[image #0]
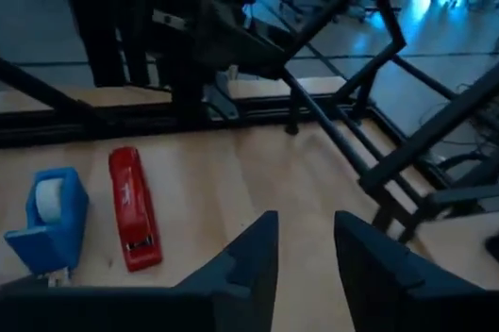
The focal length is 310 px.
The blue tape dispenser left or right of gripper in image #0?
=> left
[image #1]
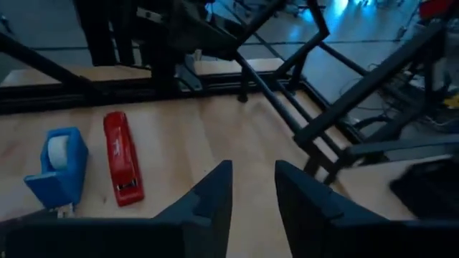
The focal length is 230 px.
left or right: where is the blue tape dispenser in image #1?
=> left
